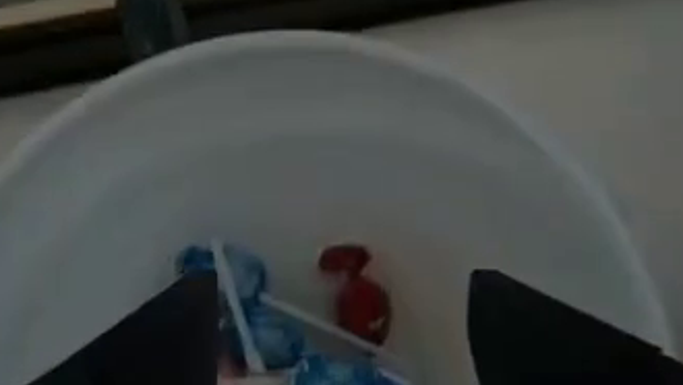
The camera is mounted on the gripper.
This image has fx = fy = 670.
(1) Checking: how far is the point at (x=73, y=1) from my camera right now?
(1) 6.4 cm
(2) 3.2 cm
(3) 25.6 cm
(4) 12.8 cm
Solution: (3)
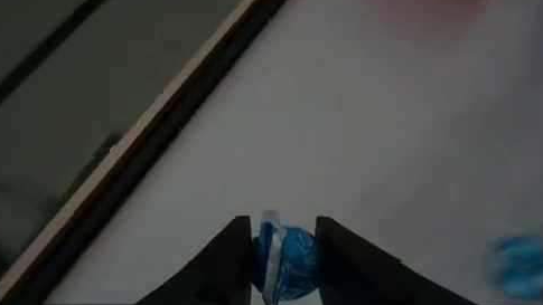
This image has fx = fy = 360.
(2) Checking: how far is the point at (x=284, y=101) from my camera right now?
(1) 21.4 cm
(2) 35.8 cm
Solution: (2)
